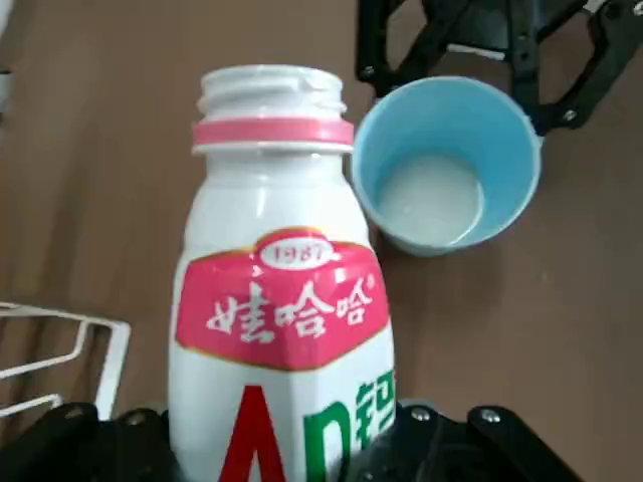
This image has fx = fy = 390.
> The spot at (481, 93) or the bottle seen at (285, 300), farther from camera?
the spot at (481, 93)
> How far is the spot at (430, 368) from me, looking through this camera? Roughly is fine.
9in
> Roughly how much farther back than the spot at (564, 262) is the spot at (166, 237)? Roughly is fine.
2in
